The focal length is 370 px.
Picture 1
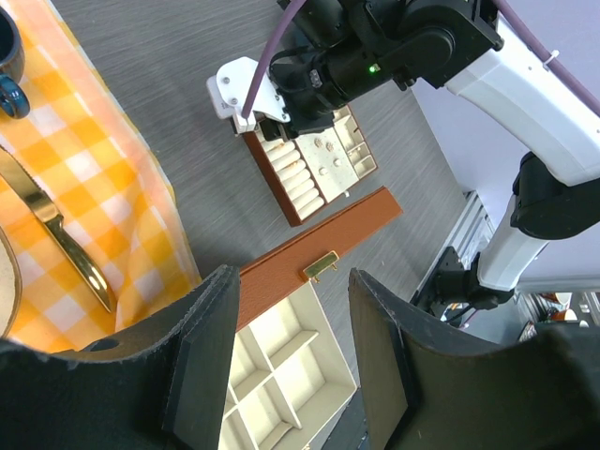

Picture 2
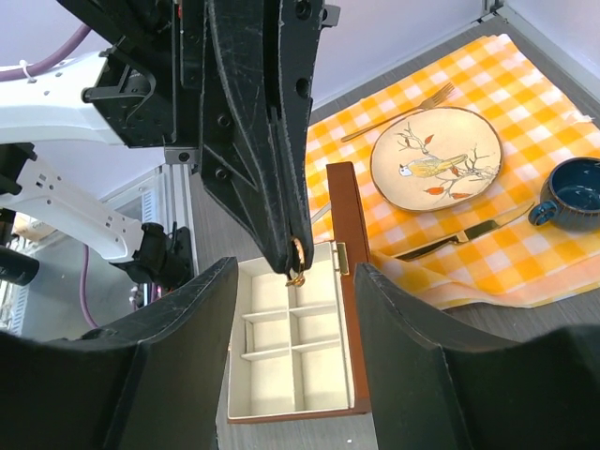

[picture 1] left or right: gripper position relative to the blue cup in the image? Right
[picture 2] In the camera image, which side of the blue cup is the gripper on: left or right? Left
